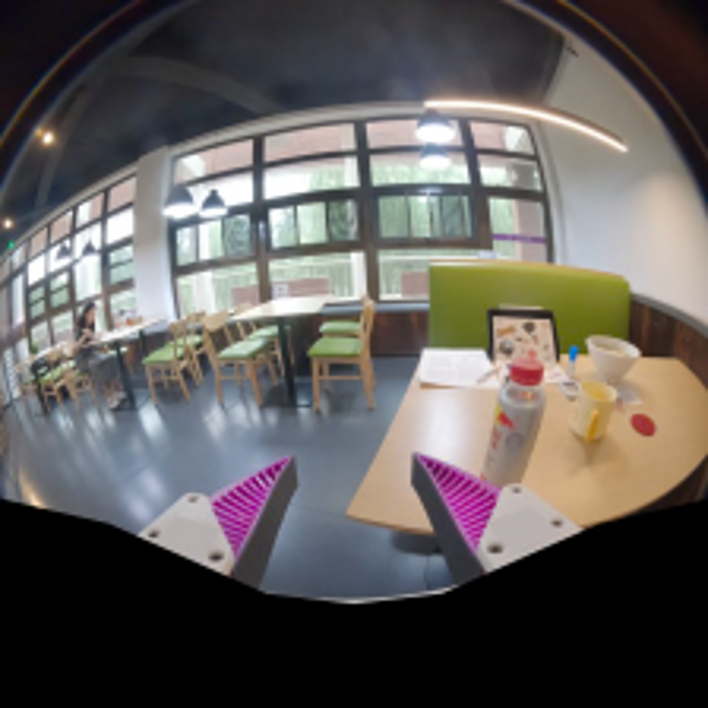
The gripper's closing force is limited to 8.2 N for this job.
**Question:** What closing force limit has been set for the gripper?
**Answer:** 8.2 N

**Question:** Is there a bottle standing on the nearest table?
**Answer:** Yes, there is.

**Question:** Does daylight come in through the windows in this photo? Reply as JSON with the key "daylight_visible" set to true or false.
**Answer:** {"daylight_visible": true}

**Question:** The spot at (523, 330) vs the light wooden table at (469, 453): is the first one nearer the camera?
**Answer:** No

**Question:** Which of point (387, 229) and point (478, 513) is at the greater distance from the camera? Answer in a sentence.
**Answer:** Of the pair point (387, 229) and point (478, 513), the one farther out is point (387, 229).

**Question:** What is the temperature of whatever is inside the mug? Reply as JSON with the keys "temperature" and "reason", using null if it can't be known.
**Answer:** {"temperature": null, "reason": "A photo can't show how hot or cold the contents are."}

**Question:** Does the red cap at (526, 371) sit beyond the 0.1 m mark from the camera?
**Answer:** Yes

